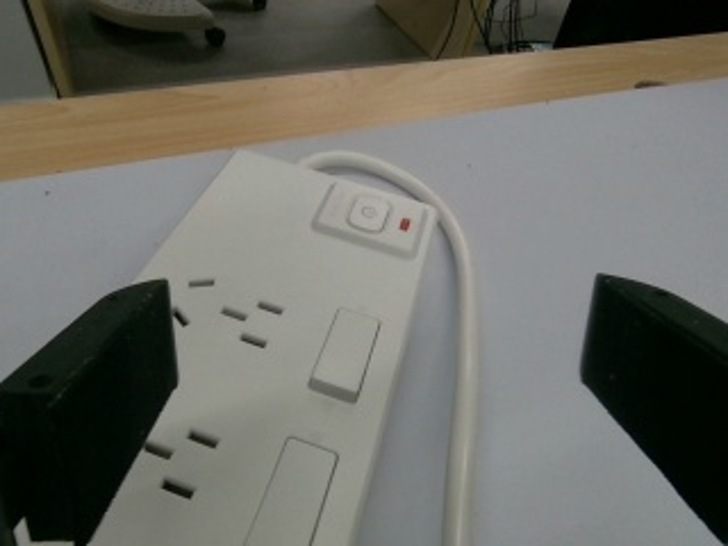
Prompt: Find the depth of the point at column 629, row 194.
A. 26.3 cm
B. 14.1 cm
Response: A

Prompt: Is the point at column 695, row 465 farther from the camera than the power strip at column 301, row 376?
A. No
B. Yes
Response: A

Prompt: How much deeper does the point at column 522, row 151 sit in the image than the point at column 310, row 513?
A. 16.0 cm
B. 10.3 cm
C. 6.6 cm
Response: A

